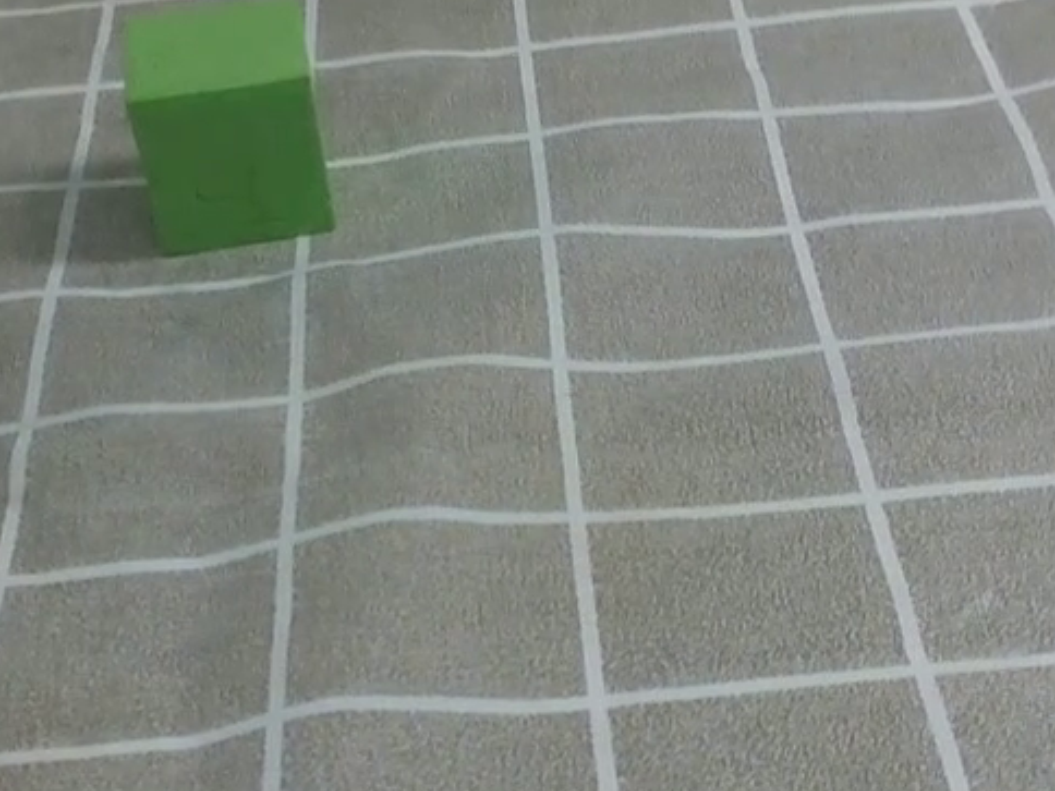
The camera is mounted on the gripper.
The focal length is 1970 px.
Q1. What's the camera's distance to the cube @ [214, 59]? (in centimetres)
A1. Roughly 38.3 cm.

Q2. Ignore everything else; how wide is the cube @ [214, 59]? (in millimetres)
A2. It measures about 35 mm.

